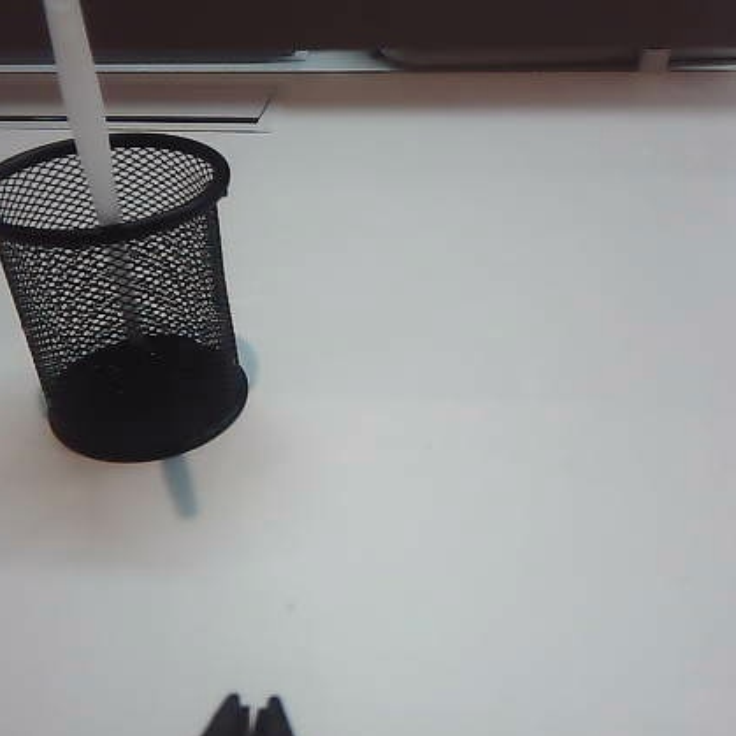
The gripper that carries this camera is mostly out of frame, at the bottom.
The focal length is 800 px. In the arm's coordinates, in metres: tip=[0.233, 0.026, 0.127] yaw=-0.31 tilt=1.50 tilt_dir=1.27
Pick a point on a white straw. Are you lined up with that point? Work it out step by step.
White straw: at (79, 86)
Going straight down, the gripper lands: below the image
Error right in the image ≈ -0.074 m
Error up in the image ≈ 0.209 m
Image right, in the arm's axes = (cos(yaw), sin(yaw)) = (cos(-0.31), sin(-0.31)) = (0.952, -0.305)
Image up, in the arm's axes = (-sin(yaw), cos(yaw)) = (0.305, 0.952)
Move = error right * image right + error up * image up = -0.074 * (0.952, -0.305) + 0.209 * (0.305, 0.952) = (-0.007, 0.222) m
New position = tip + move = (0.233, 0.026) + (-0.007, 0.222) = (0.226, 0.248) m
Length of the move = sqrt((-0.007)^2 + 0.222^2) = 0.222 m
Lined up (within 0.02 m)? 0.222 >= 0.02, so no
